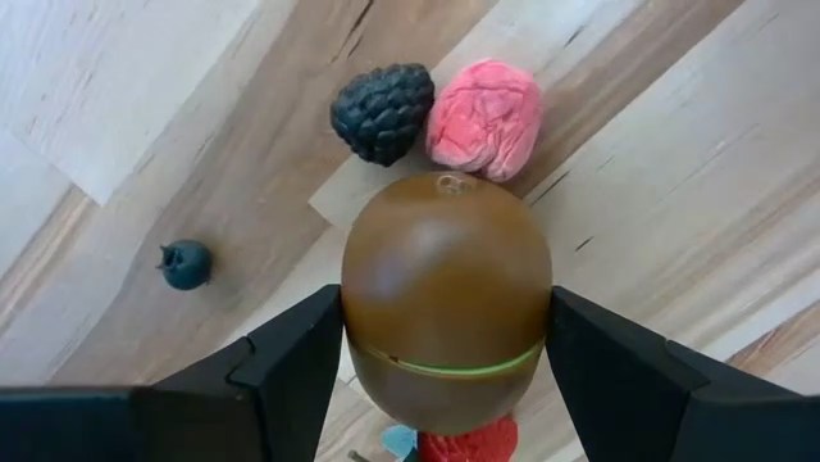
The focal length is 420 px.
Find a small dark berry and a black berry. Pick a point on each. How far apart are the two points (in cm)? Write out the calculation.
Small dark berry: pixel (186, 263), depth ≈ 12.4 cm
Black berry: pixel (381, 111), depth ≈ 10.1 cm
Offset across the image ≈ 7.2 cm
Depth offset = 12.4 - 10.1 = 2.3 cm
Total distance = √(offset across the image² + depth offset²) = √(7.2² + 2.3²) = 7.6 cm
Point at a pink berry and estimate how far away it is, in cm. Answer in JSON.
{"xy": [486, 116], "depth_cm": 10.1}
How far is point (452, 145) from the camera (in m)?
0.104
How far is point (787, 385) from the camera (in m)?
0.140
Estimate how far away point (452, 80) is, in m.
0.103
